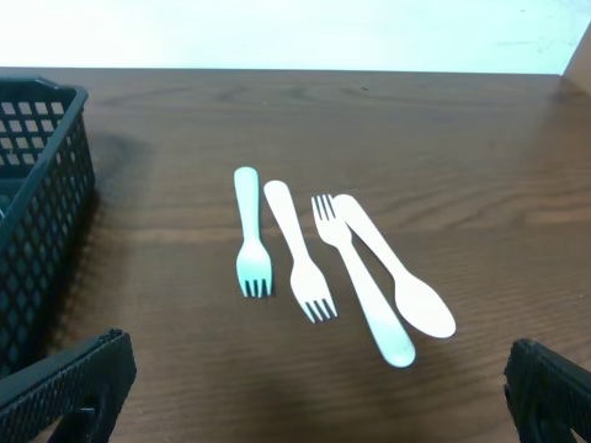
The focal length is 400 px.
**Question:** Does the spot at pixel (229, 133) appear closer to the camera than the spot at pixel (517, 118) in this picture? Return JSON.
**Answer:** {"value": true}

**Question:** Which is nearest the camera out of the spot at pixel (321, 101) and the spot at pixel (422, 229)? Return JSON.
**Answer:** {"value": "spot at pixel (422, 229)"}

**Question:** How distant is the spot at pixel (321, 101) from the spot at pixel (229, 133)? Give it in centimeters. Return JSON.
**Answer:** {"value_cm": 14.1}

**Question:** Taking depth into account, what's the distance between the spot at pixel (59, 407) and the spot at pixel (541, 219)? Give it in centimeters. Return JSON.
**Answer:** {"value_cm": 40.2}

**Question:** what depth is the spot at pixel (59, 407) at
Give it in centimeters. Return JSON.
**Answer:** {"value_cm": 7.3}

